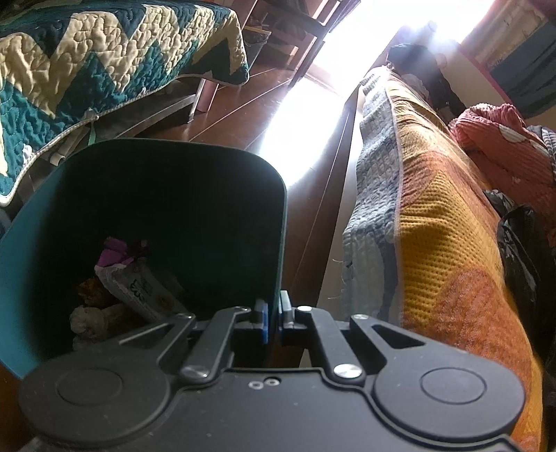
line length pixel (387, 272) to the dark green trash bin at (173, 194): 20.7 cm
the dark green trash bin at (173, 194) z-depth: 21.7 cm
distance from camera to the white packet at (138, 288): 21.0 cm
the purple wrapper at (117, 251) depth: 21.4 cm
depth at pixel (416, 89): 91.6 cm
